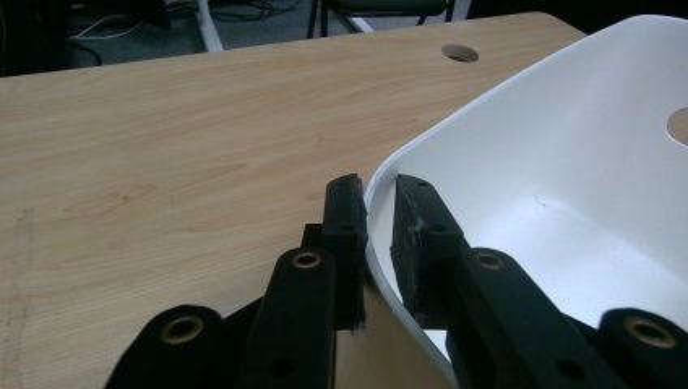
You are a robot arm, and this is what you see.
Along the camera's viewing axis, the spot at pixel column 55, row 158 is 28.4cm out.
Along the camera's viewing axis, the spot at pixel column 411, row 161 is 14.5cm out.
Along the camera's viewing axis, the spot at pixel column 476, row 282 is 6.3cm out.
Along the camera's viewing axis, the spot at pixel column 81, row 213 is 25.2cm out.
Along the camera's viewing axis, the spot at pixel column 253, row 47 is 42.8cm out.
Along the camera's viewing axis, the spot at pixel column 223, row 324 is 6.0cm out.
